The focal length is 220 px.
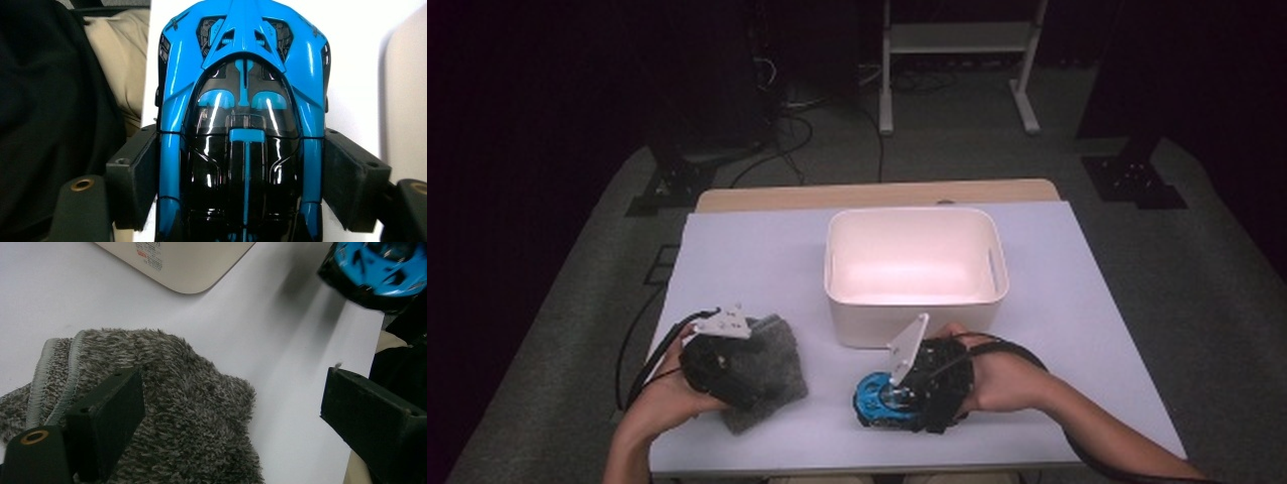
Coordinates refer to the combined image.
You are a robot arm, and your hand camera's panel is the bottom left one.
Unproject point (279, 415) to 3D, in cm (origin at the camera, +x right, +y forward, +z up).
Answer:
(5.4, 18.0, -4.4)

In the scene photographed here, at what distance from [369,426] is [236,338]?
0.144 meters

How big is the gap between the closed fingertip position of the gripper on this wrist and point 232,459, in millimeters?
48

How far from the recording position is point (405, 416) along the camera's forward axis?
2.40 inches

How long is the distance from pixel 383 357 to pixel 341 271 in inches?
10.82

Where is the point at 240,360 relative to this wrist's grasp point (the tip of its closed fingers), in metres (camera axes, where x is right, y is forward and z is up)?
(0.014, 0.083, 0.010)

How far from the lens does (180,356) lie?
12.5cm

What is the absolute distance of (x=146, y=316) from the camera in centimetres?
20.3

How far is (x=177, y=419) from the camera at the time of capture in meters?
0.108

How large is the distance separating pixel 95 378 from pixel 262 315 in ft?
0.545

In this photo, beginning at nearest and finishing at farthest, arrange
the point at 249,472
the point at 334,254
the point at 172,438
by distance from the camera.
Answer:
1. the point at 172,438
2. the point at 249,472
3. the point at 334,254

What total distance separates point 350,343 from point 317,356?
0.046m

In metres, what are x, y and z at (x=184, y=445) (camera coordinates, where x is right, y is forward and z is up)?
(-0.014, 0.106, -0.040)

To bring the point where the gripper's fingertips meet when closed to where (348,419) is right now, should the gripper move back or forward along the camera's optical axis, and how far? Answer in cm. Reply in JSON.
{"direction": "back", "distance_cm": 3.2}

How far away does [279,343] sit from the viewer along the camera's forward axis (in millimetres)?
211

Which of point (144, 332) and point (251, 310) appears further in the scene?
point (251, 310)

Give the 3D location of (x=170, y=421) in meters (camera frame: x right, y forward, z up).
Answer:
(-0.021, 0.107, -0.028)

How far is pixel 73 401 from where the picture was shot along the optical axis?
0.352ft

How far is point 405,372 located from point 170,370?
1.107 ft

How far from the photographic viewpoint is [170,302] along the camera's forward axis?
8.40 inches

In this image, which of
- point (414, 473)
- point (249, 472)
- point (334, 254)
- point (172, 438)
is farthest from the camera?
point (334, 254)

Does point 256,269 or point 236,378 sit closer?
point 236,378

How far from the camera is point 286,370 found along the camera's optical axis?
199 millimetres

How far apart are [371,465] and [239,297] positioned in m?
0.188

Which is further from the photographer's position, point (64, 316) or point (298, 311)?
point (298, 311)

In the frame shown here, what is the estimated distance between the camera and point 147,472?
10.2 cm

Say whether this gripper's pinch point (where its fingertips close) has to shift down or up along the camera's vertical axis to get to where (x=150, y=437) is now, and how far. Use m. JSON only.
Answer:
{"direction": "down", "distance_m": 0.029}
